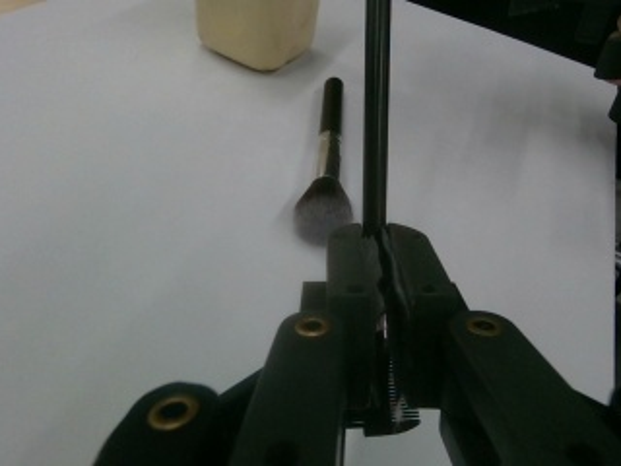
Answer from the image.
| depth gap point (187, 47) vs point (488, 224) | 85mm |
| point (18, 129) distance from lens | 269mm |
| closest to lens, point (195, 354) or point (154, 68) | point (195, 354) |
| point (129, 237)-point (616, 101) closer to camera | point (129, 237) |
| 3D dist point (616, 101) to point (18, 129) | 421mm |
